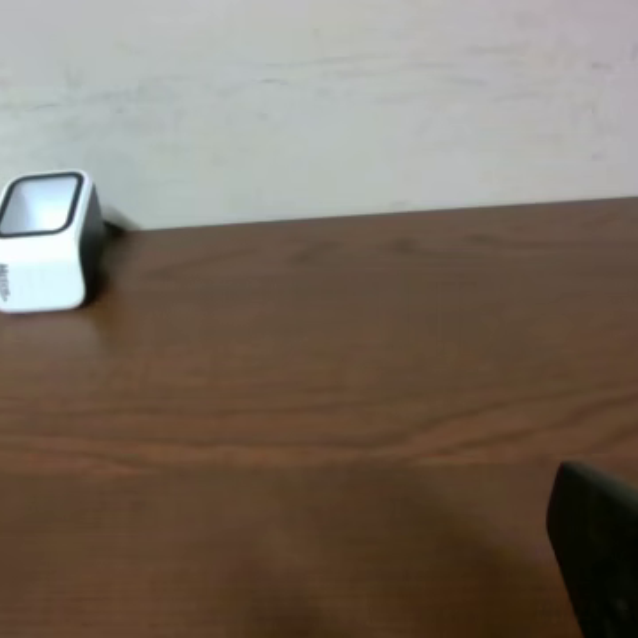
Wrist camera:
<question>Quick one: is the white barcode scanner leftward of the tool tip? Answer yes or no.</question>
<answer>yes</answer>
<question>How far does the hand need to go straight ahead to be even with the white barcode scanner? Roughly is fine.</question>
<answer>0.38 meters</answer>
